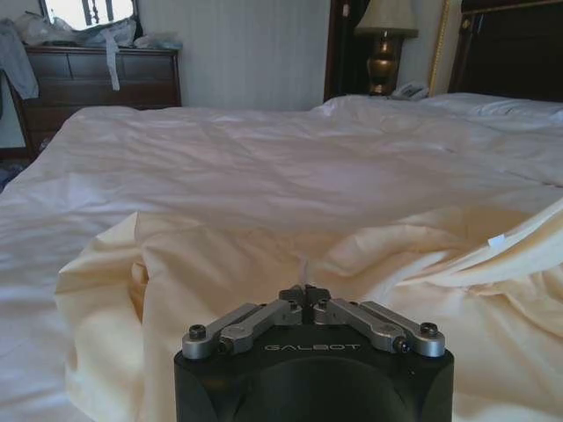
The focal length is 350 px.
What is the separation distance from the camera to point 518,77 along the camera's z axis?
180.4cm

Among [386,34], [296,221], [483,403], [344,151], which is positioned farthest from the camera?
[386,34]

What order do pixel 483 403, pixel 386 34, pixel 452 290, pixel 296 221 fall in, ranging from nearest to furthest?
pixel 483 403
pixel 452 290
pixel 296 221
pixel 386 34

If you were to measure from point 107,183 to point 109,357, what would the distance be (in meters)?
0.447

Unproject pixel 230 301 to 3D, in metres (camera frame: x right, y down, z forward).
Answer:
(-0.042, 0.068, 0.275)

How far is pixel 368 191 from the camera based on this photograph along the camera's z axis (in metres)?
0.666

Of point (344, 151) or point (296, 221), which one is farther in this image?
point (344, 151)

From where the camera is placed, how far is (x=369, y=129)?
1231mm

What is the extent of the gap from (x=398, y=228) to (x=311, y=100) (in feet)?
11.813

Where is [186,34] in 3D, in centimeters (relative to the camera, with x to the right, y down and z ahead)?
(-86.8, -163.9, 310.7)

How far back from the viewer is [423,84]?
7.538 feet

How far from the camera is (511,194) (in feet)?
2.110

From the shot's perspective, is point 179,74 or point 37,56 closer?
point 37,56

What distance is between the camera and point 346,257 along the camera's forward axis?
0.394 meters

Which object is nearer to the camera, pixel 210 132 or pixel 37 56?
pixel 210 132

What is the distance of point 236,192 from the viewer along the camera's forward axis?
60.5 cm

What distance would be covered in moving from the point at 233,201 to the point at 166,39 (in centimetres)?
264.2

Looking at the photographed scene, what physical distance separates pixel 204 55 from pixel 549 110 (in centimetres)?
278.9

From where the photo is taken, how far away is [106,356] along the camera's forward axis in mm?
231

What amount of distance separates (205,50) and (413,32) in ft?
6.077

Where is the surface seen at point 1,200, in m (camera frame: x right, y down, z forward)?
(-0.453, -0.026, 0.553)

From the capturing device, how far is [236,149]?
2.919 ft

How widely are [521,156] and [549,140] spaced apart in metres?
0.100
